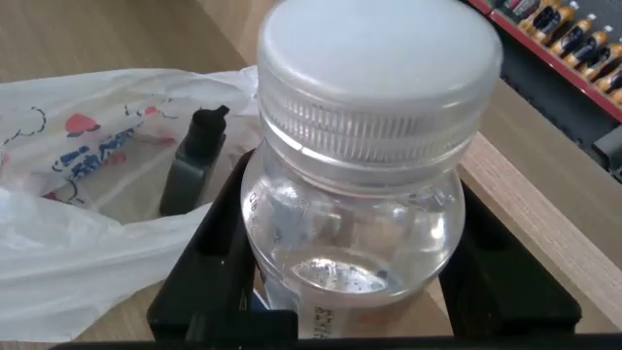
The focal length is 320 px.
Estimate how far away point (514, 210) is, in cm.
21.4
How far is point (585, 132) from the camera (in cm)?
173.5
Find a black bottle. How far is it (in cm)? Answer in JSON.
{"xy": [197, 152], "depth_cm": 29.9}
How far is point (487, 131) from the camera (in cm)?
23.1
